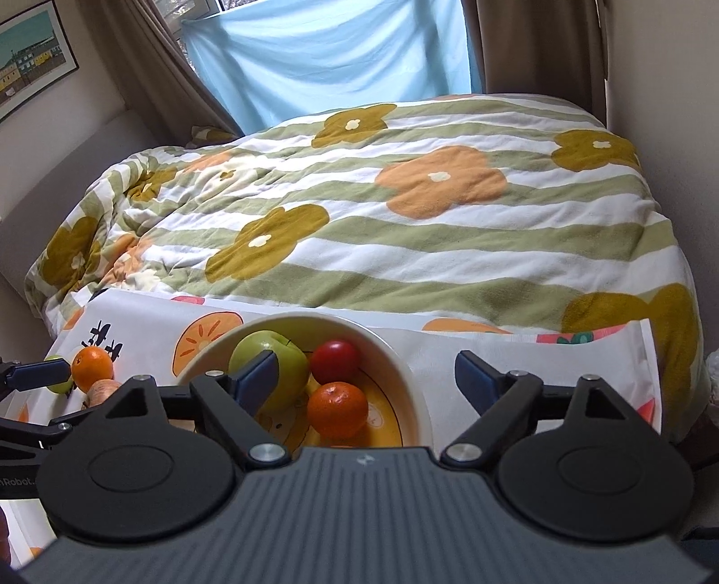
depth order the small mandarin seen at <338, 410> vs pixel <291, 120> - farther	pixel <291, 120>
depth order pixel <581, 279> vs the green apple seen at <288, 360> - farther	pixel <581, 279>
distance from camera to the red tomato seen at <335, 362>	20.9 centimeters
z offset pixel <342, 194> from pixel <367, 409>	55.2 centimeters
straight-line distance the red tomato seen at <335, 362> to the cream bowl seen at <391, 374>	3.7 centimeters
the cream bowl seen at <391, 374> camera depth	19.6 centimeters
